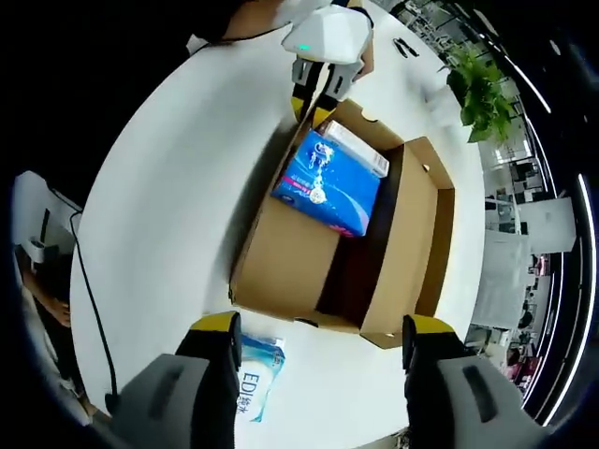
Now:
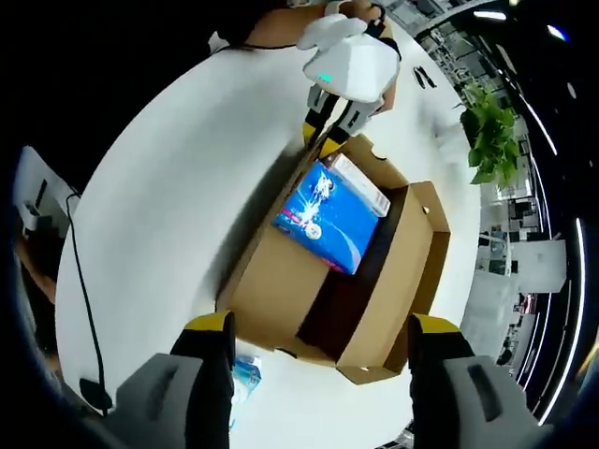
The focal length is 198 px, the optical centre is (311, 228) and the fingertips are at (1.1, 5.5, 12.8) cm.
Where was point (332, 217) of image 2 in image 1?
[333, 180]
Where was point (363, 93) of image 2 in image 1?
[341, 54]
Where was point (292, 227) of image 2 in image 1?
[295, 195]
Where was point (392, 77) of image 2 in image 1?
[367, 37]
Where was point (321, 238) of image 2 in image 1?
[326, 203]
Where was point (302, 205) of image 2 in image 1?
[302, 171]
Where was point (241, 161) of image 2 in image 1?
[236, 144]
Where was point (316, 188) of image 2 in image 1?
[314, 155]
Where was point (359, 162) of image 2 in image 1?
[353, 127]
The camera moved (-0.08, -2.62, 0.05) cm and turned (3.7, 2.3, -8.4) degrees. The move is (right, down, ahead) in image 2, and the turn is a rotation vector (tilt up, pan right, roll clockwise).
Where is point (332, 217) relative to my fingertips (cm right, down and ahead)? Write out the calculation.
Match in image 1: (333, 180)
Lens distortion: too large to triangulate
Estimated depth ~ 24.9 cm
Right of the camera = (x - centre x) * depth / focal length = (332 - 311) * 24.9 / 198 = 2.6 cm
Down from the camera = (y - centre y) * depth / focal length = (217 - 228) * 24.9 / 198 = -1.4 cm
From the fingertips = (right, down, depth) - fingertips = (2.6, -1.4, 24.9) - (1.1, 5.5, 12.8) = (1.5, -6.9, 12.1) cm
Between the fingers? no
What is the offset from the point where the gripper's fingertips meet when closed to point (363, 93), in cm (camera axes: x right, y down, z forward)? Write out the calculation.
Match in image 1: (341, 54)
Lens distortion: too large to triangulate
Estimated depth ~ 13.5 cm
Right of the camera ~ 4.4 cm
Down from the camera ~ -11.6 cm
From the fingertips = (right, down, depth) - fingertips = (4.4, -11.6, 13.5) - (1.1, 5.5, 12.8) = (3.3, -17.1, 0.7) cm
Between the fingers? no
